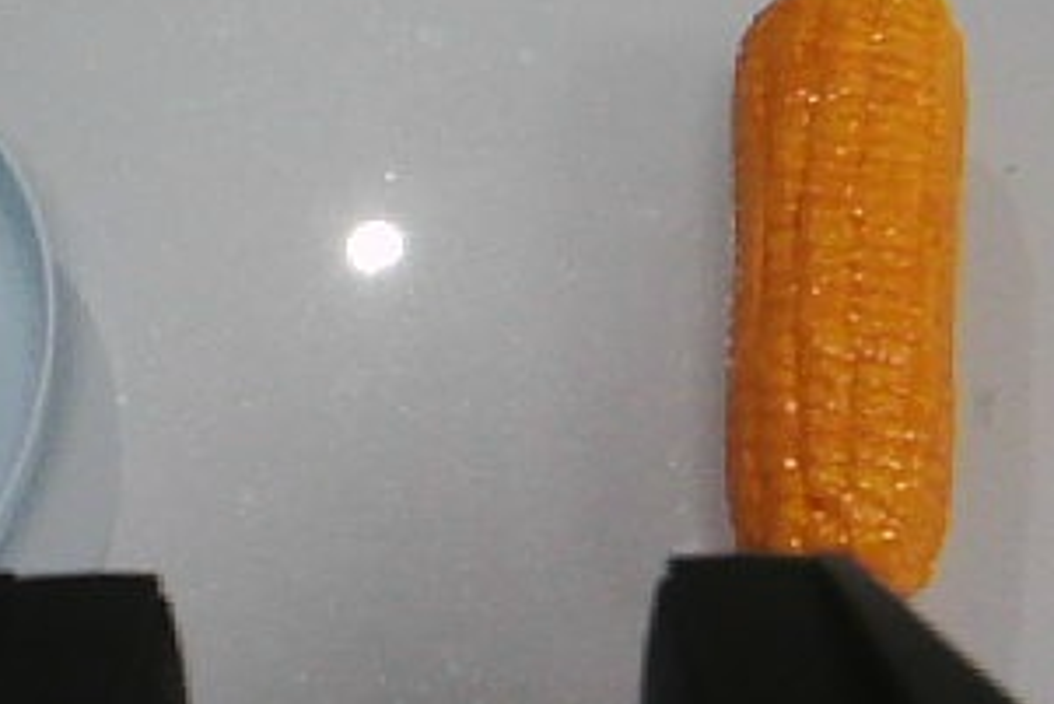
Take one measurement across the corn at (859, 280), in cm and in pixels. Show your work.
Actual span ≈ 3.8 cm
Opposite edges: (735, 278), (952, 283)
Span in the image = √((952 − 735)² + (283 − 278)²) = 217 px
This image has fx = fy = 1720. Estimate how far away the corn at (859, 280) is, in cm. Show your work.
Distance from the camera = focal length × actual span / span in the image = 1720 × 3.8 / 217 = 30.1 cm
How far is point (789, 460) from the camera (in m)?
0.29
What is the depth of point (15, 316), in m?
0.39
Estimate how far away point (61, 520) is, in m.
0.36
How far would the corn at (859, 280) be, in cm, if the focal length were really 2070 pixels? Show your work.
Distance from the camera = focal length × actual span / span in the image = 2070 × 3.8 / 217 = 36.2 cm
